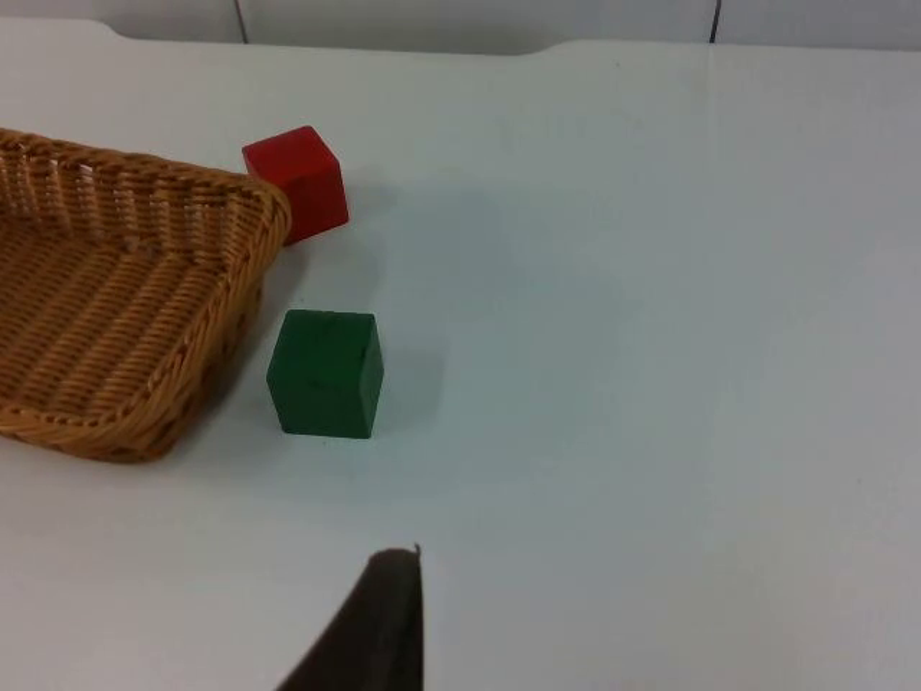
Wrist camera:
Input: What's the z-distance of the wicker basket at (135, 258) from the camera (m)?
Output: 0.559 m.
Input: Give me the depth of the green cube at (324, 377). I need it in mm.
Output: About 444 mm.
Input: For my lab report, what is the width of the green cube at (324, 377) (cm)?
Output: Somewhere near 6.4 cm.
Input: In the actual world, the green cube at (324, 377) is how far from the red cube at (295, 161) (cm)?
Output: They're about 17.8 cm apart.
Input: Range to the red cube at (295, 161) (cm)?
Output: It's 55.5 cm away.
